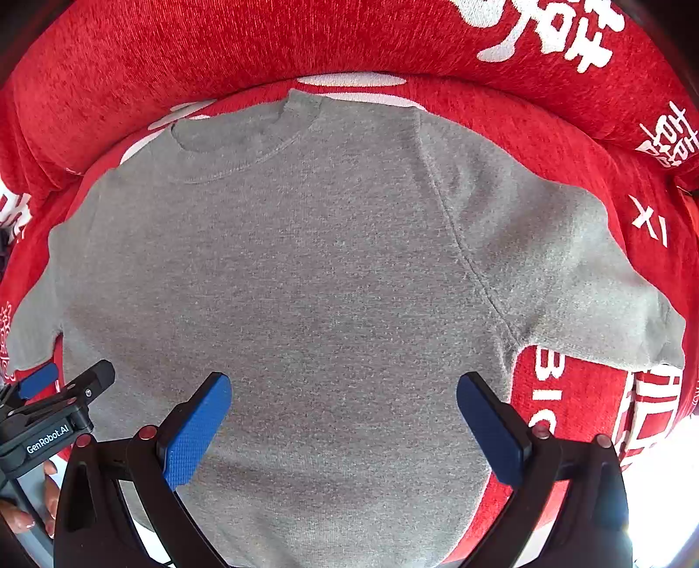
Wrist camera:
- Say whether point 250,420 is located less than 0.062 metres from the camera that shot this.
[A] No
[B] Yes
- A
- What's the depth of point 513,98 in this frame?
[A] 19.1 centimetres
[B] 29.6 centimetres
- A
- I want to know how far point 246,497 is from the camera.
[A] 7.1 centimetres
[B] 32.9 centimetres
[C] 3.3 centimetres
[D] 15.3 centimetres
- D
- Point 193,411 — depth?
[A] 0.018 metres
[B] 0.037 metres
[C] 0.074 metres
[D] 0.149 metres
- C
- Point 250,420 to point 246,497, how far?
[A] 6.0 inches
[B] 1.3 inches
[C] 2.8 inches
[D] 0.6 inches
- C
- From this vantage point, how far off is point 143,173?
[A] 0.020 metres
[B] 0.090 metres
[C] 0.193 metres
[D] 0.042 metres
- C
